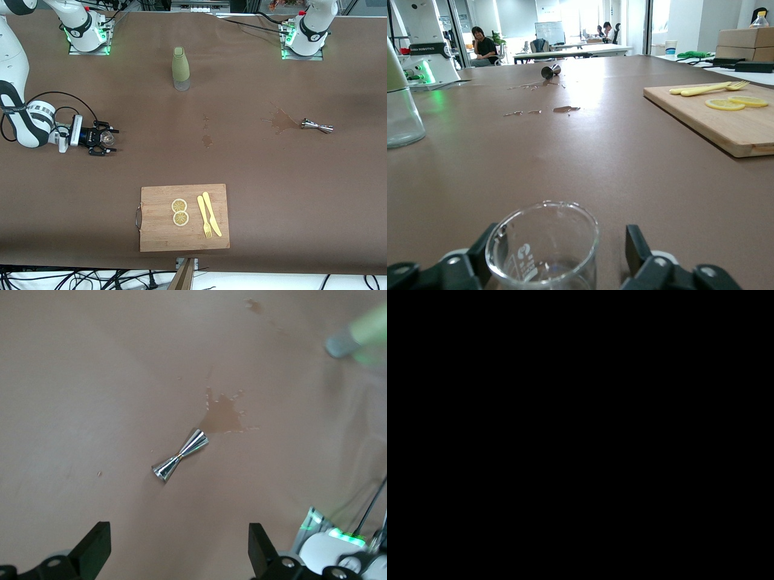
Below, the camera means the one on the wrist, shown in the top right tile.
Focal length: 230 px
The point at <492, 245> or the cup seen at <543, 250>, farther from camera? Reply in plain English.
Looking at the point at <492, 245> and the cup seen at <543, 250>, the one further back is the cup seen at <543, 250>.
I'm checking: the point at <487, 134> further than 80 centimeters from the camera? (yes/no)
no
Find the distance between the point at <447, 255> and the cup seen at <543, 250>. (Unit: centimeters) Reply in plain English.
The segment joining the point at <447, 255> and the cup seen at <543, 250> has a length of 6.7 centimeters.
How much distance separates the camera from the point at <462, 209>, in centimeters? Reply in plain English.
The range from the camera to the point at <462, 209> is 21.5 centimeters.
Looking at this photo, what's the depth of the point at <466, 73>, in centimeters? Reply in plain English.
In camera coordinates, the point at <466, 73> has a depth of 126.3 centimeters.
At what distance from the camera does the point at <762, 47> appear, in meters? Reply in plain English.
The point at <762, 47> appears at a camera distance of 0.893 meters.
